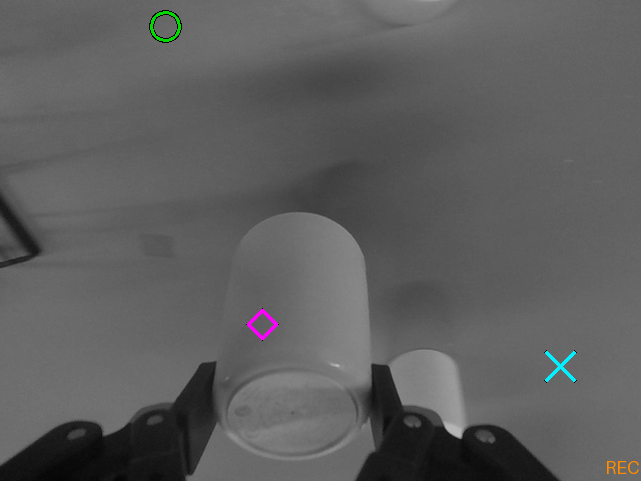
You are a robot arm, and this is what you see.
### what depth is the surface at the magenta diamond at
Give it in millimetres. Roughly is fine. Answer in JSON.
{"estimate_mm": 137}

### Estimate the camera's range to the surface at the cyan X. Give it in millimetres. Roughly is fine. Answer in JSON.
{"estimate_mm": 410}

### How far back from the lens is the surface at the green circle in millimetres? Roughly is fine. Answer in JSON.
{"estimate_mm": 268}

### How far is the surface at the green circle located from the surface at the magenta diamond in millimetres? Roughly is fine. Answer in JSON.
{"estimate_mm": 239}

